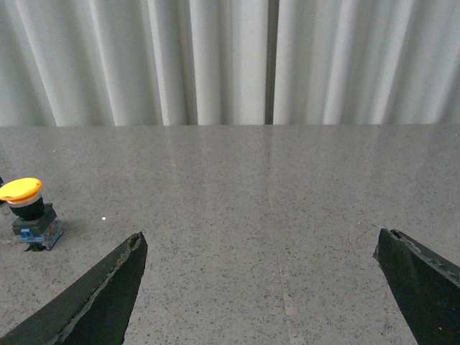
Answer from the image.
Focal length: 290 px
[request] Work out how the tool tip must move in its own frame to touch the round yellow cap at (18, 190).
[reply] left 0.224 meters / down 0.088 meters / forward 0.165 meters
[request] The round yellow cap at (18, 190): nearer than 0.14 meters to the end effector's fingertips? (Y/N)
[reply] N
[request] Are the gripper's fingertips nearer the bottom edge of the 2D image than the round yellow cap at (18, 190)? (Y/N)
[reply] Y
